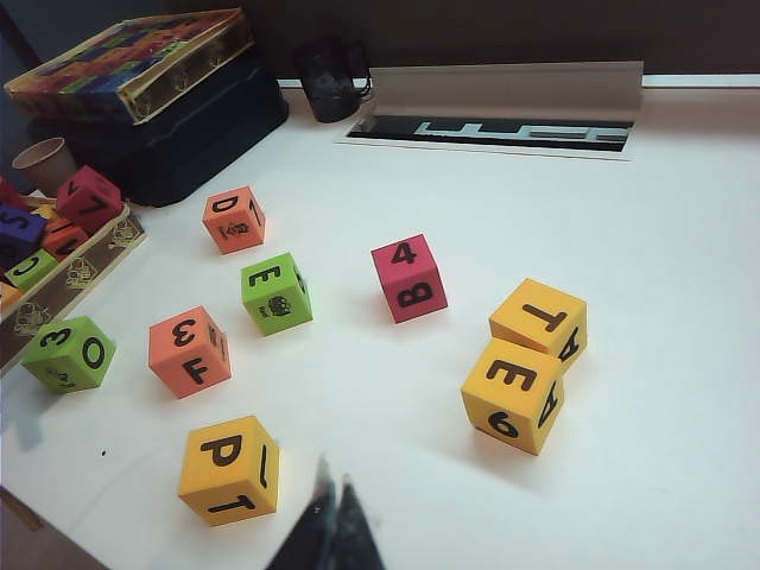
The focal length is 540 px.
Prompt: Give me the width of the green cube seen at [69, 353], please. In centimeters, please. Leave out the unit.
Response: 7.7

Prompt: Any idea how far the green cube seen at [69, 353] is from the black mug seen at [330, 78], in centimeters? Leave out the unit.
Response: 50.7

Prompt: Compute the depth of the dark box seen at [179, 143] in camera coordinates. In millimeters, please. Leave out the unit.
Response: 730

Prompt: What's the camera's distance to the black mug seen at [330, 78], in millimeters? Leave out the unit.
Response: 786

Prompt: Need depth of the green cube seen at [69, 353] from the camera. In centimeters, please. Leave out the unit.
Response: 49.9

